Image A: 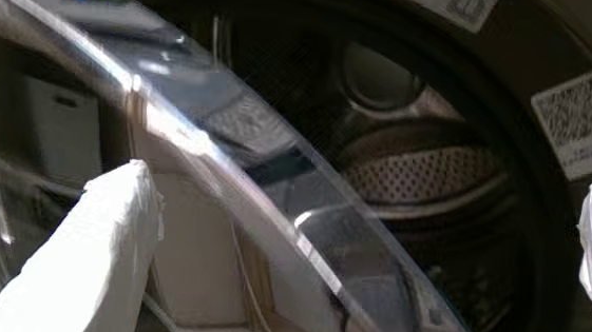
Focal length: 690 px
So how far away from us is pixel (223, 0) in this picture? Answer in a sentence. The range from the camera to pixel (223, 0) is 13.9 in.
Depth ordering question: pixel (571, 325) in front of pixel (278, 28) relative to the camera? no
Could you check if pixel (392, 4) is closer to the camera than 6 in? no
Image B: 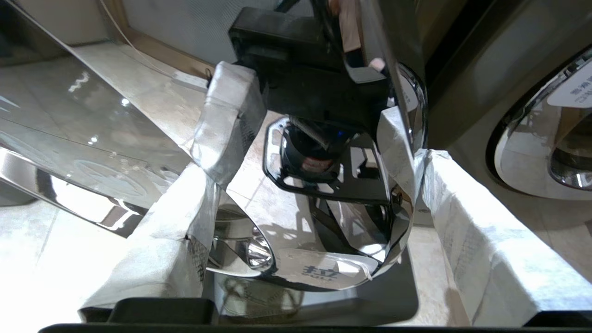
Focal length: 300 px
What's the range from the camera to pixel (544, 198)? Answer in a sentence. Looking through the camera, pixel (544, 198) is about 20.0 in away.
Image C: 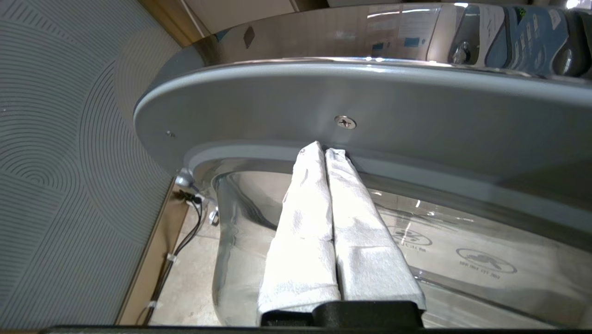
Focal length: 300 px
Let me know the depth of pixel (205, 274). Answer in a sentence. From the viewpoint of this photo, pixel (205, 274) is 46.3 in away.
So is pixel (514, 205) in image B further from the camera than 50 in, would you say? no
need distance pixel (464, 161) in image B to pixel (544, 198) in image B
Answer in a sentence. The 3D distance between pixel (464, 161) in image B and pixel (544, 198) in image B comes to 7.3 in.
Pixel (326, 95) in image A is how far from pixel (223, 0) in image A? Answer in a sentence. The distance separating pixel (223, 0) in image A and pixel (326, 95) in image A is roughly 3.0 in.
